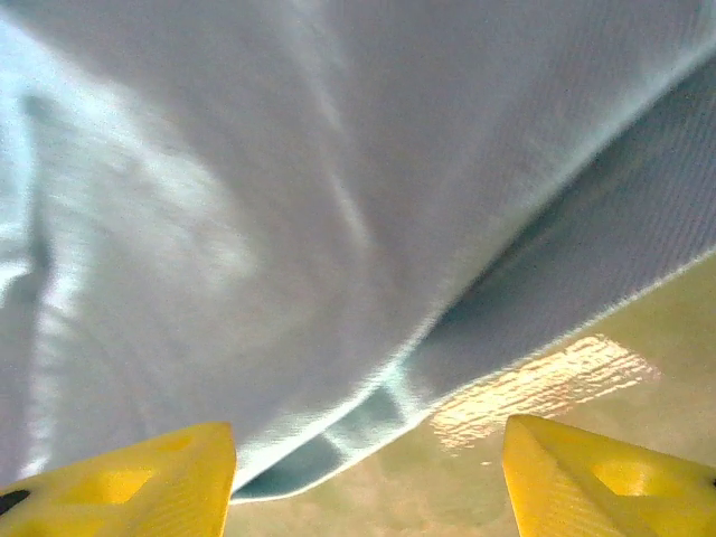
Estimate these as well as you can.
The estimated depth of the trousers at (369, 413) from the camera is 15.0 centimeters.
The estimated depth of the surface at (388, 30) from the camera is 11.5 centimeters.
The estimated depth of the surface at (22, 212) from the camera is 20.3 centimeters.
The estimated depth of the surface at (288, 443) from the camera is 16.2 centimeters.
